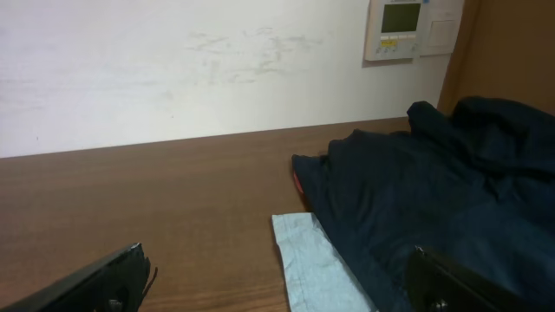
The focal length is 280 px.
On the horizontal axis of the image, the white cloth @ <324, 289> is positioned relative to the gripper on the right.
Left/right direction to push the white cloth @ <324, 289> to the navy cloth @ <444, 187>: right.
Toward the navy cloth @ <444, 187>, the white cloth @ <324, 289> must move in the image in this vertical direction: up.
